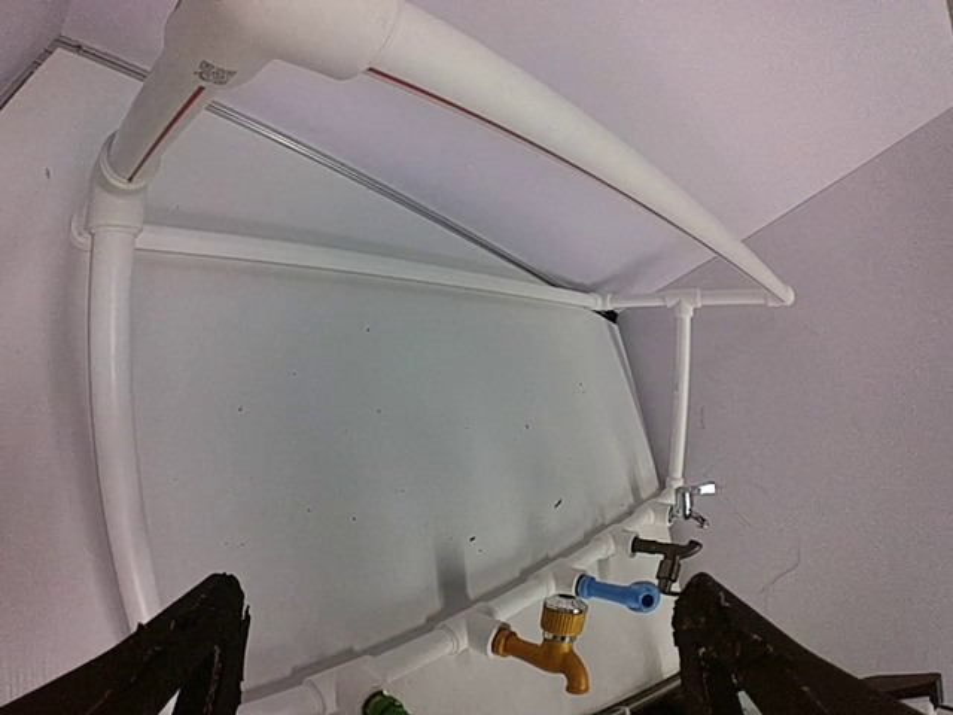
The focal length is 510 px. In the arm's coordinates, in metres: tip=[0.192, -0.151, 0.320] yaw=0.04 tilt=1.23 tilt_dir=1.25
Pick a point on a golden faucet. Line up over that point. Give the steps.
Golden faucet: pixel (563, 611)
Going straight down, the gripper lands at: (152, 614)
Error right in the picture ≈ 0.281 m
Error up in the picture ≈ 0.035 m
Picture right, in the arm's axes = (cos(yaw), sin(yaw)) = (cos(0.04), sin(0.04)) = (0.999, 0.040)
Picture up, in the arm's axes = (-sin(yaw), cos(yaw)) = (-0.040, 0.999)
Move = error right · picture right + error up · picture up = 0.281 · (0.999, 0.040) + 0.035 · (-0.040, 0.999) = (0.279, 0.046) m
Goal = tip + move = (0.192, -0.151) + (0.279, 0.046) = (0.471, -0.105) m
Length of the move = √(0.279² + 0.046²) = 0.283 m
Lined up already (within 0.02 m)? 0.283 ≥ 0.02, so no
